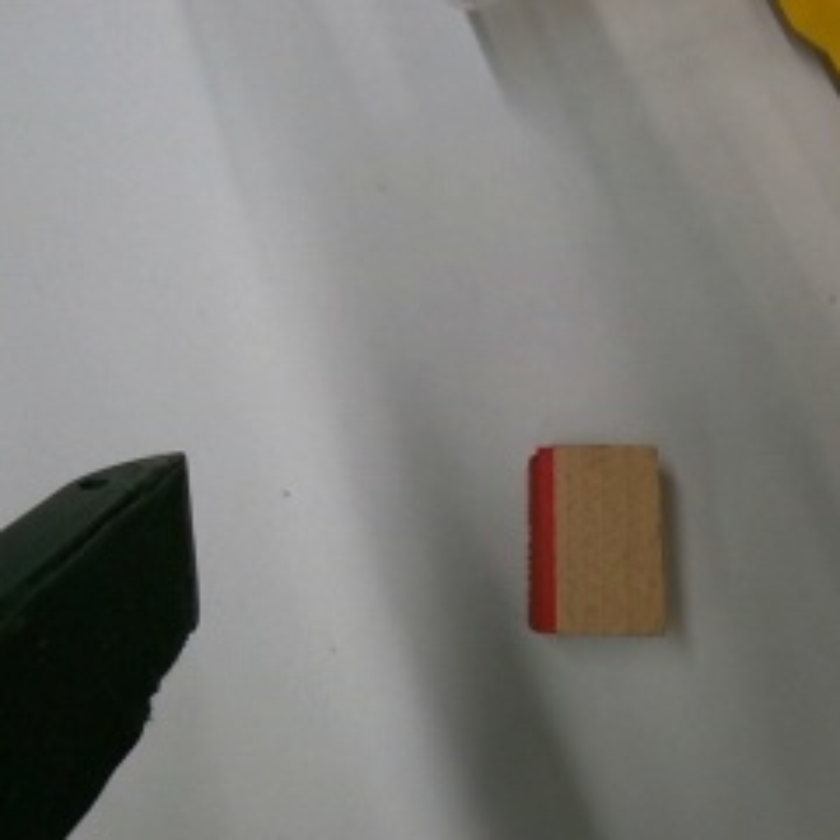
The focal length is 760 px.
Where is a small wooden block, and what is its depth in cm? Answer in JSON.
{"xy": [596, 481], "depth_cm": 14.5}
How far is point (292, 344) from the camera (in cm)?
16.8
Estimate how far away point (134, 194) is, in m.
0.18
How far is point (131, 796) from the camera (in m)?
0.15
